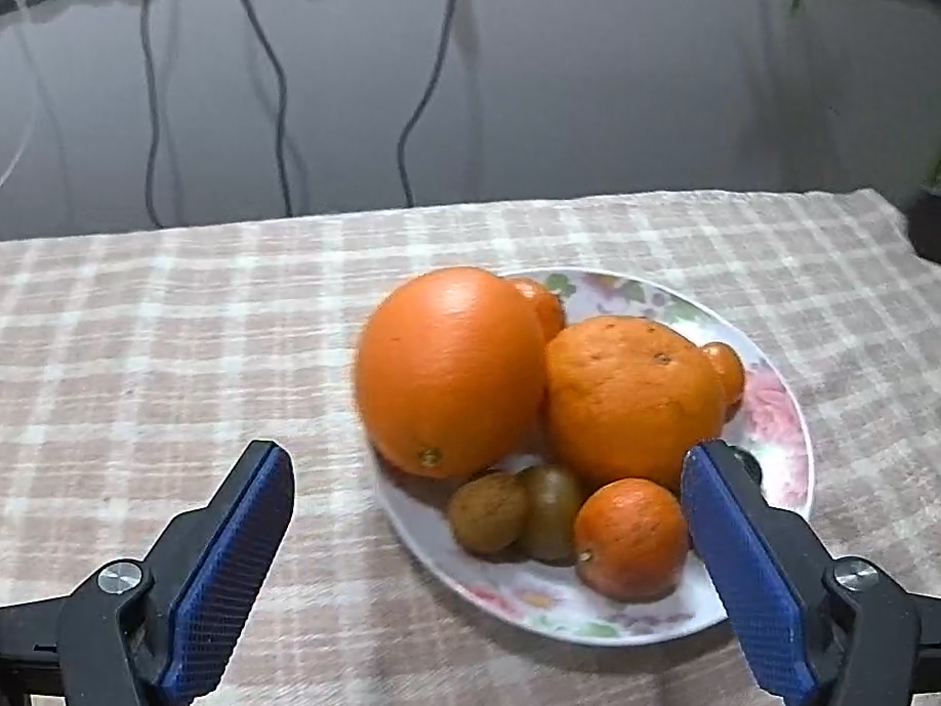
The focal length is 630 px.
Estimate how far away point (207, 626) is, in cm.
7.1
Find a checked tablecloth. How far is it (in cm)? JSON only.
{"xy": [39, 371], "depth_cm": 25.3}
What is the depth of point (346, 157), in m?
0.553
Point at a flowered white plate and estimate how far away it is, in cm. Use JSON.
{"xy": [783, 432], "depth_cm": 23.8}
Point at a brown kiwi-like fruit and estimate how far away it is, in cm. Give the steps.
Position in the image: (489, 512)
Opposite edges: (445, 515), (528, 515)
Size in pixels = 528 - 445 = 83 px
Physical size: about 2.6 cm
Distance = focal length * physical size / size in pixels = 630 * 2.6 / 83 = 19.7 cm
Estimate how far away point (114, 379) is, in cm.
25.7
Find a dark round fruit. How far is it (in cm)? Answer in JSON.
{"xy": [553, 507], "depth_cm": 20.0}
